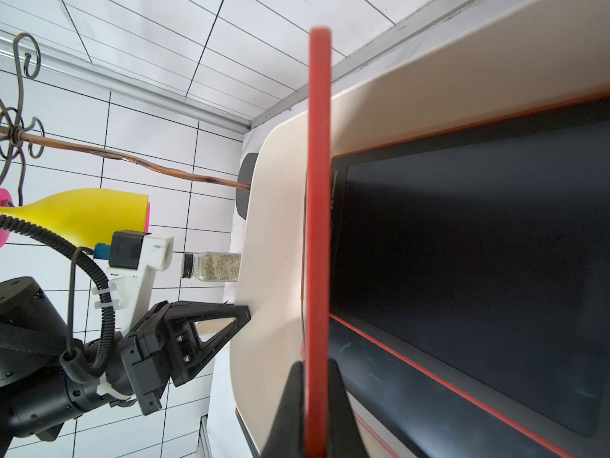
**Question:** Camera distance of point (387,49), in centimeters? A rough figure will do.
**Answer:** 26

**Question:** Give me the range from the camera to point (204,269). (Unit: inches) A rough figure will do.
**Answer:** 18

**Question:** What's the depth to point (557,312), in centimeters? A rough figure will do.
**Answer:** 11

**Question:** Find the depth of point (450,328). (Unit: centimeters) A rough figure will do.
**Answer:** 15

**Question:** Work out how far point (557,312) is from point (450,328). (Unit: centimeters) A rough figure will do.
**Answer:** 5

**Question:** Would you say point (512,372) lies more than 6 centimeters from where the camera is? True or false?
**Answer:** true

